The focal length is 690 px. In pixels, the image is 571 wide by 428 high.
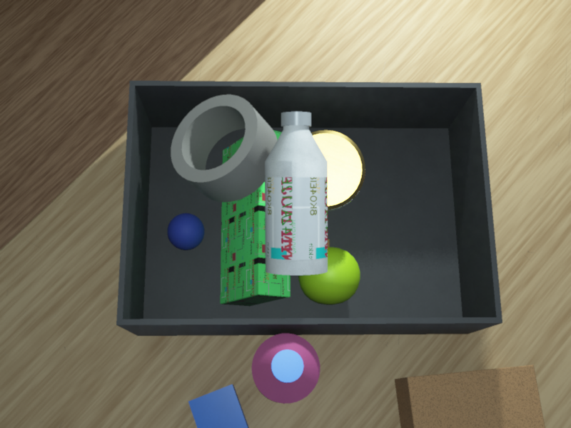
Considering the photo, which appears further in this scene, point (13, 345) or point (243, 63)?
point (243, 63)

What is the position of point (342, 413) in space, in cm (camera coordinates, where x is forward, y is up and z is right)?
(77.0, -22.3, 6.4)

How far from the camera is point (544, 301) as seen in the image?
0.811 metres

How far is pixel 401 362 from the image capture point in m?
0.787

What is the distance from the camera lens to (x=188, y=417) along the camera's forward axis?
76.4 cm

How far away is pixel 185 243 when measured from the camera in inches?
30.59

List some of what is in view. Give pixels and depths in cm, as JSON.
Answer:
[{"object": "bottle", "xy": [296, 201], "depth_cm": 66.3}, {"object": "ball", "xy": [185, 231], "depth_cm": 77.3}]

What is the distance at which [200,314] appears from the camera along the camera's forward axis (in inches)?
31.14

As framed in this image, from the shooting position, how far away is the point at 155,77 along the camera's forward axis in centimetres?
164.3

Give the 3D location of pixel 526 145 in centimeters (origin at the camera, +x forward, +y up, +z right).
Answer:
(86.1, 8.5, 30.1)

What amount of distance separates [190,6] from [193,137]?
1.054 m

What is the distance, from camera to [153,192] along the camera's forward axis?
827 mm

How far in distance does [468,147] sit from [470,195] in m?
0.054

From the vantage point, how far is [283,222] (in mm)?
666

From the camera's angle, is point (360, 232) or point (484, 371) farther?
point (360, 232)

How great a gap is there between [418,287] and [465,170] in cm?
14.6

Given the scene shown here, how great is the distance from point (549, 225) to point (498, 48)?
24.1 cm
